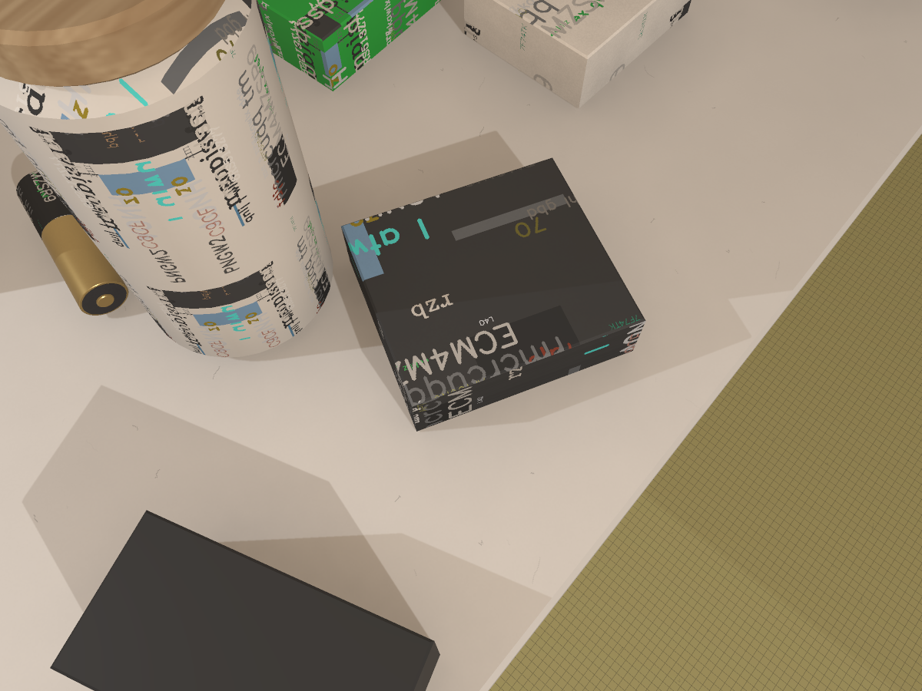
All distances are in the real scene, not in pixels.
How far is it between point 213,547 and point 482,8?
254 mm

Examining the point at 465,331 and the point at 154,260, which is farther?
the point at 465,331

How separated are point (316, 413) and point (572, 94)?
0.586 feet

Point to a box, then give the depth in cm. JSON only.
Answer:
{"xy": [230, 626], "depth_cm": 20.3}

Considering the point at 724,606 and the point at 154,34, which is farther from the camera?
the point at 724,606

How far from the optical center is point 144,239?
8.40 inches

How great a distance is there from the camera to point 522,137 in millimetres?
335

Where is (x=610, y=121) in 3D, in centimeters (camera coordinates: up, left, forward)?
(9.9, -6.6, 33.8)

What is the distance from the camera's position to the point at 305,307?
0.279 meters

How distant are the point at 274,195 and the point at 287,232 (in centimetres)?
1.9

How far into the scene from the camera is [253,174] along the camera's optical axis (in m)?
0.212

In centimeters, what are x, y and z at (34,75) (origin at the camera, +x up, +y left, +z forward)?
(5.8, 9.1, 16.4)

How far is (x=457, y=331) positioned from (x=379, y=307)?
29 mm

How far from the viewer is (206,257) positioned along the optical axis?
22.5 cm

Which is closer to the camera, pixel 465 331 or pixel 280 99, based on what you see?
pixel 280 99

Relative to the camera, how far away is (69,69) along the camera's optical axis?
6.39 inches

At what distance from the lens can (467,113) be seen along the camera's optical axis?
0.341m

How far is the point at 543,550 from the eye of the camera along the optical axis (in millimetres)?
256
